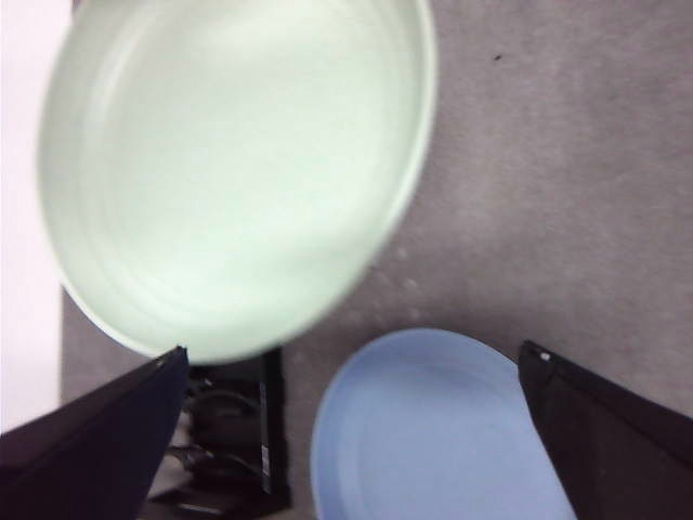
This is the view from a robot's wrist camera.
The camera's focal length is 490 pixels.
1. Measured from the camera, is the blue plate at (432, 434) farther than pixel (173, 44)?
nope
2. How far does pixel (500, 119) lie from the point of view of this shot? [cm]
34.9 cm
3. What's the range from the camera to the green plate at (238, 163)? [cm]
24.1 cm
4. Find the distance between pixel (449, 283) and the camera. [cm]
35.7 cm
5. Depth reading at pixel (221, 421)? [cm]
44.8 cm
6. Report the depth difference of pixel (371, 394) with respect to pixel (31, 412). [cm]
-25.8 cm
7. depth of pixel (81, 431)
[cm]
6.8 cm
